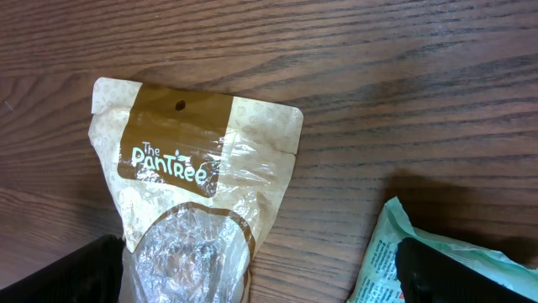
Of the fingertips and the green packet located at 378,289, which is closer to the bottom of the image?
The green packet located at 378,289
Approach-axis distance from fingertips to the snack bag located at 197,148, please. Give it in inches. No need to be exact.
3 inches
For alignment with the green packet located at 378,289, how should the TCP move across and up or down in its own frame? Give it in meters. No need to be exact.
0.06 meters right, then 0.06 meters down
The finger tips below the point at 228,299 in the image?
No
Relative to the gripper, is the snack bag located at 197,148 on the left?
Yes
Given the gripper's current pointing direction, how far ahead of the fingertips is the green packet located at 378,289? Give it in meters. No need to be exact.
0.03 meters
